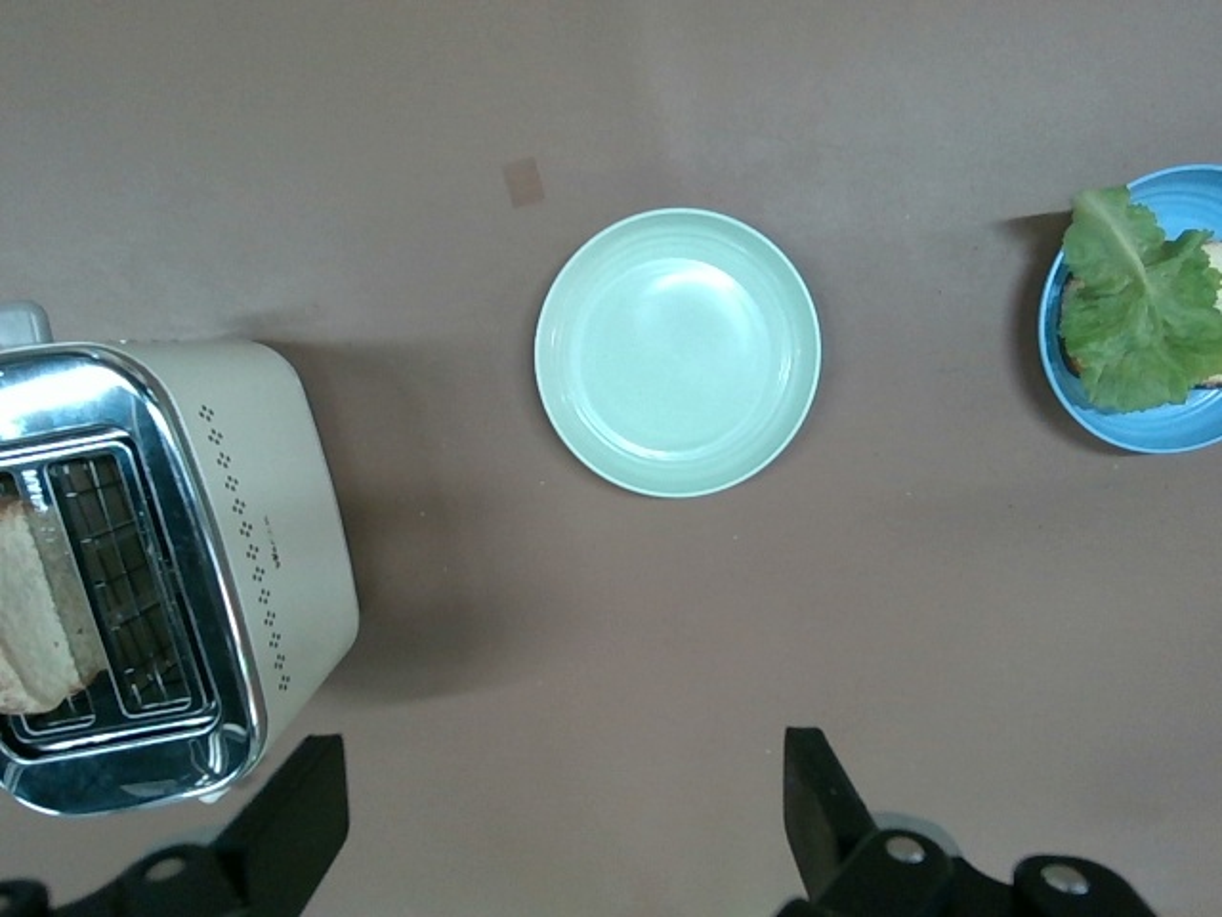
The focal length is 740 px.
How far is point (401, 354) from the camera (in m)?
0.53
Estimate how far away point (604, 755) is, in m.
0.59
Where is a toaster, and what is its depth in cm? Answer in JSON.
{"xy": [287, 514], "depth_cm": 45.4}
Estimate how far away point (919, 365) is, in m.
0.54
